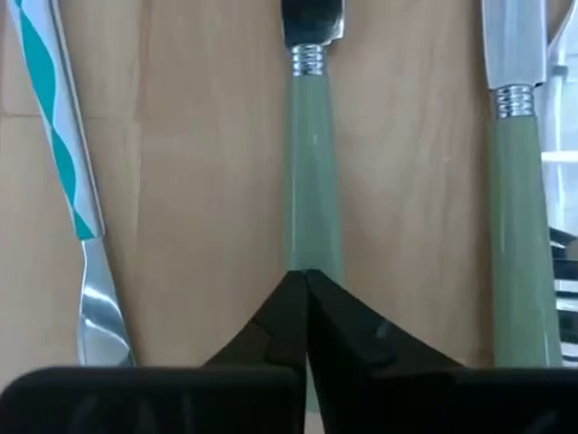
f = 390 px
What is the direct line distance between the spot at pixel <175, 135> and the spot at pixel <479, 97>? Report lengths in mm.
~64 mm
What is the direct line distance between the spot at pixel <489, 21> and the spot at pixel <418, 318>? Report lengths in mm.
~63 mm
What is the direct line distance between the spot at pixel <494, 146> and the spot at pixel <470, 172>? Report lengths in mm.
~7 mm
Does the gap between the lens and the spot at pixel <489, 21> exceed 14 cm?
nope
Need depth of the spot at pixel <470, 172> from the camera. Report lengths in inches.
~3.3 in
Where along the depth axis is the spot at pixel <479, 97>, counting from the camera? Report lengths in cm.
~8.3 cm
